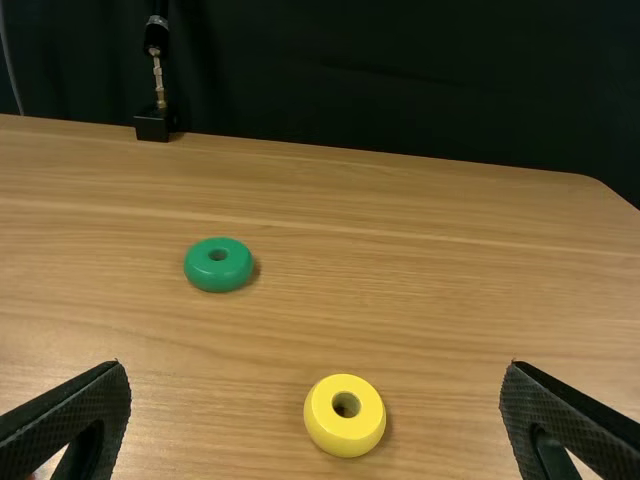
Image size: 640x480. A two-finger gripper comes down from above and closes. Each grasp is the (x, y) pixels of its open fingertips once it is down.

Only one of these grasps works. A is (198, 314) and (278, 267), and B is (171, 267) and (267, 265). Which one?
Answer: B

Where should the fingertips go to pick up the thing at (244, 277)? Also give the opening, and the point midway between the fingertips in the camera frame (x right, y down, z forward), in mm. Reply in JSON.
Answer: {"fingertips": [[171, 274], [265, 268]], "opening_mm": 79, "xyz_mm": [-81, 25, 336]}

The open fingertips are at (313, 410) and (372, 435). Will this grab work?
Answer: No

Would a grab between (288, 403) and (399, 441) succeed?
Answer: Yes

